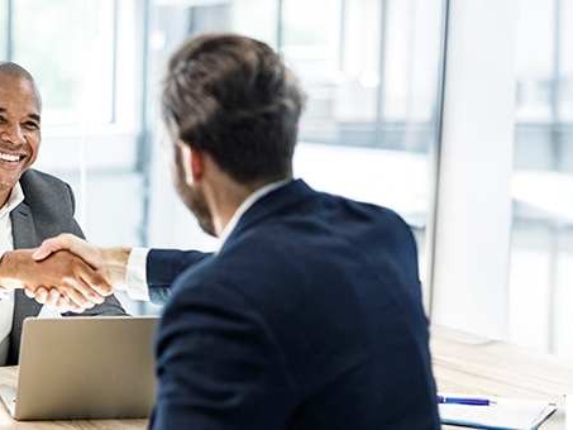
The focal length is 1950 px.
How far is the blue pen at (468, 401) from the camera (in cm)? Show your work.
Opposite edges: (438, 399), (491, 402)
Actual size across the line of sight ≈ 8.6 cm
Size in the image = sqrt((491 - 438)^2 + (402 - 399)^2) = 53 px
Distance = focal length * actual size / size in the image = 1950 * 8.6 / 53 = 316.4 cm
